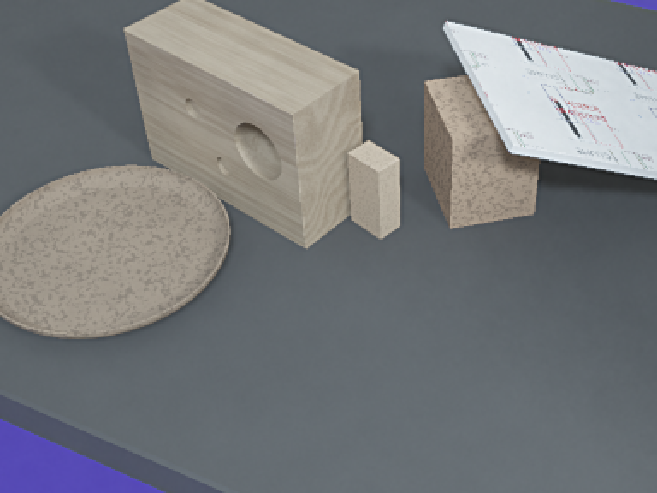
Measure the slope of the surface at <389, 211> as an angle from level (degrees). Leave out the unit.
90
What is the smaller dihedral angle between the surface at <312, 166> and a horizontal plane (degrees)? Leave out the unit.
90
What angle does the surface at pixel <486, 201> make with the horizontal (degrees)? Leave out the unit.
90
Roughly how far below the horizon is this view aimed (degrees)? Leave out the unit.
43
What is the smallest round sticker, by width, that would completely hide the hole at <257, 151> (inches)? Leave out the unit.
1.5
